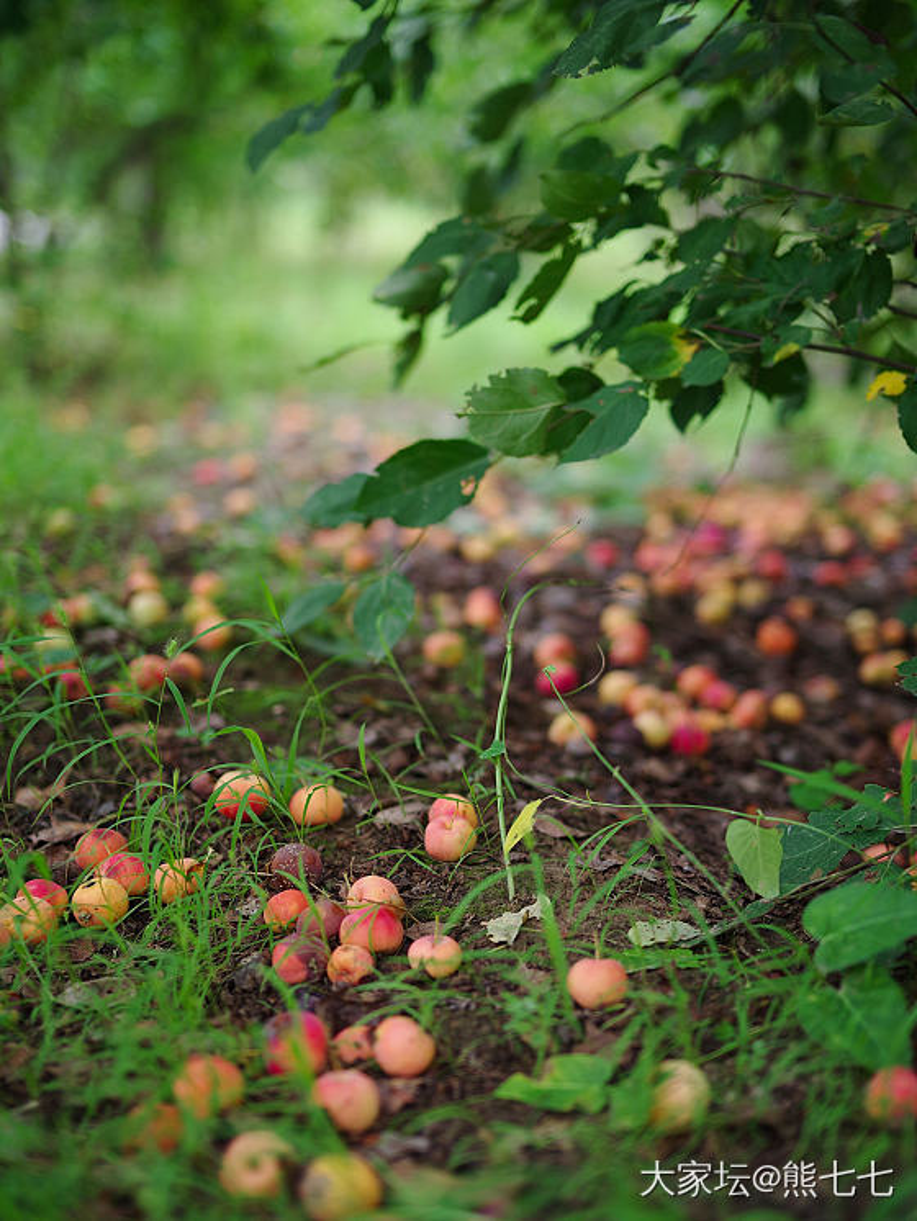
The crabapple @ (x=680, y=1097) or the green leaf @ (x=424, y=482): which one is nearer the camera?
Between the crabapple @ (x=680, y=1097) and the green leaf @ (x=424, y=482), the one more in the foreground is the crabapple.
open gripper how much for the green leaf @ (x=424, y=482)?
The width of the green leaf @ (x=424, y=482) is 5.3 cm.
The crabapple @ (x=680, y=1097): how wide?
The physical width of the crabapple @ (x=680, y=1097) comes out to 3.7 cm.
